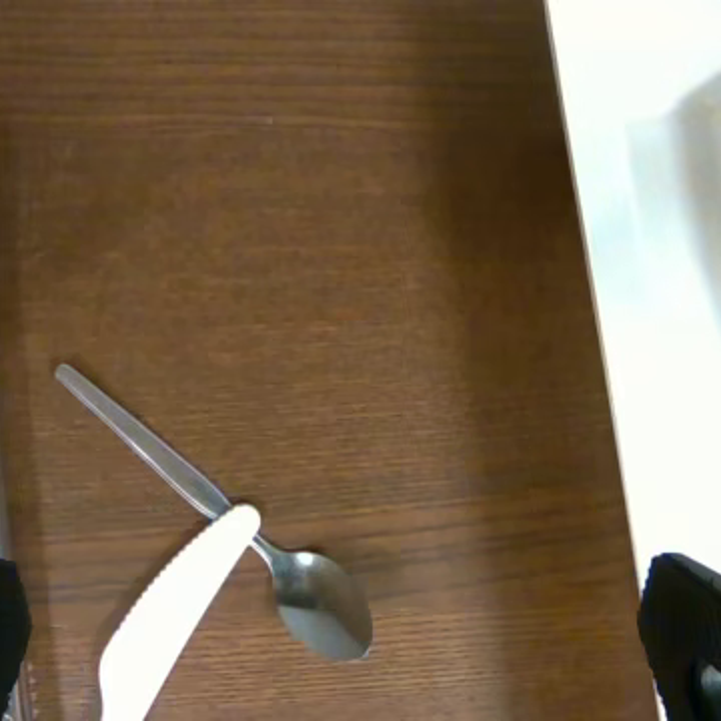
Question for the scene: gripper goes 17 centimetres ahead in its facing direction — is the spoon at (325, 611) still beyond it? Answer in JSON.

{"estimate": false}

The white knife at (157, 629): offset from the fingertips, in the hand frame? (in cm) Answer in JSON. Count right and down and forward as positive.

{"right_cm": -6.0, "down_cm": 10.4, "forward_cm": 8.5}

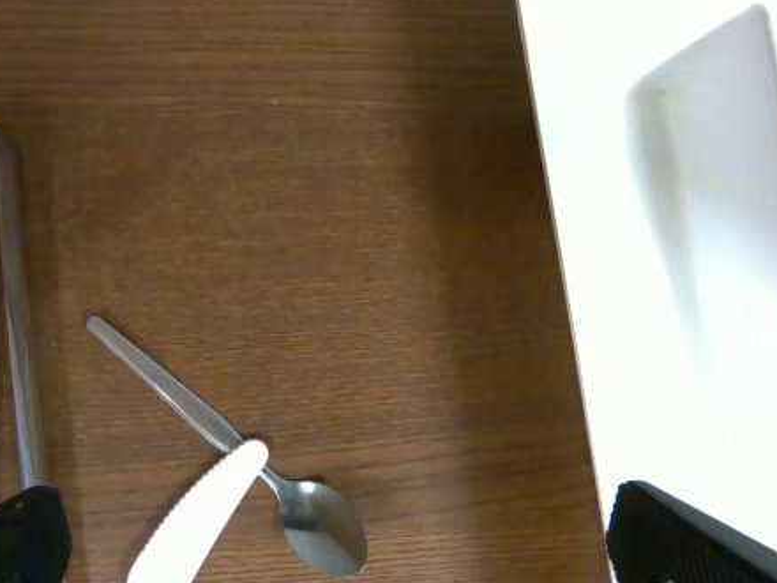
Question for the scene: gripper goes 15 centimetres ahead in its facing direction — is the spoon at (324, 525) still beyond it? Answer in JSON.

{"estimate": false}

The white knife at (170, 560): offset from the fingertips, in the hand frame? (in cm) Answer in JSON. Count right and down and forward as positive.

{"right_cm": -6.5, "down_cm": 10.8, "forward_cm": 8.2}

